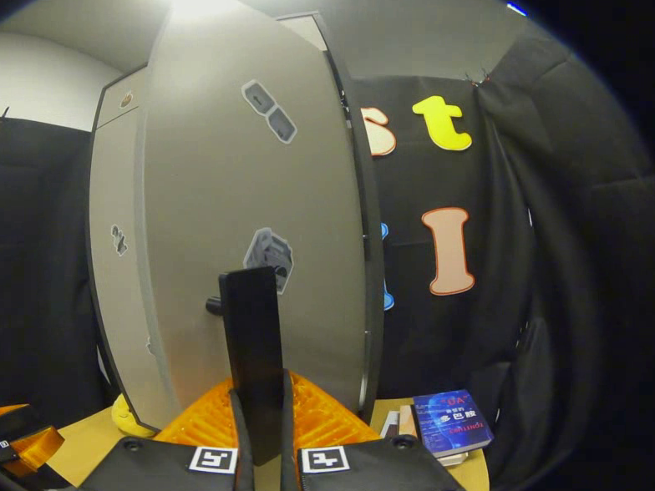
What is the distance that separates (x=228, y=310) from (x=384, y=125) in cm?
93.4

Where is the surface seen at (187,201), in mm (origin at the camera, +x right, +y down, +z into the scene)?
(-81, -31, 141)

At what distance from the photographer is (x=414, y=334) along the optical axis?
82.0 cm

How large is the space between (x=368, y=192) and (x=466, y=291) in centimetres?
71.1

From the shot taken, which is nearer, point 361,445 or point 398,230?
point 361,445

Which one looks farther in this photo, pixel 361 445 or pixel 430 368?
pixel 430 368

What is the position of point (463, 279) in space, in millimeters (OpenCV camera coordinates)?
(458, 116, 807)

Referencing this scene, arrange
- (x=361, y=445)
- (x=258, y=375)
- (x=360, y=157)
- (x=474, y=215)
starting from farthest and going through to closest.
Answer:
(x=474, y=215) → (x=360, y=157) → (x=258, y=375) → (x=361, y=445)

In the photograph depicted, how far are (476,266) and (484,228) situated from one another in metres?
0.146

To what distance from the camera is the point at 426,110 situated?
829 millimetres

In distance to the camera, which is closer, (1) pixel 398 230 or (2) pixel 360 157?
(2) pixel 360 157

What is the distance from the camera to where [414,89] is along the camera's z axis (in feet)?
2.737

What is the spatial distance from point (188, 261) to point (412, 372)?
918 mm

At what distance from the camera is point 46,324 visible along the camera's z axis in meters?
0.447

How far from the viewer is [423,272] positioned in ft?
2.705

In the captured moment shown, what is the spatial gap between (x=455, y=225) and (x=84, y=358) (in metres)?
1.363

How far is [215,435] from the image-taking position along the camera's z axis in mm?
66

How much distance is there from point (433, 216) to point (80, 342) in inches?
50.40

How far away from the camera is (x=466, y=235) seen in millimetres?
809

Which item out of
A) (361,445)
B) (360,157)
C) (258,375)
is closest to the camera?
(361,445)

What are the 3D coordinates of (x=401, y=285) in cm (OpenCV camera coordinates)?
(24.1, 13.8, 83.1)

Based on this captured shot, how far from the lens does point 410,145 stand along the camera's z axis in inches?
32.97

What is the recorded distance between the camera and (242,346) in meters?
0.103
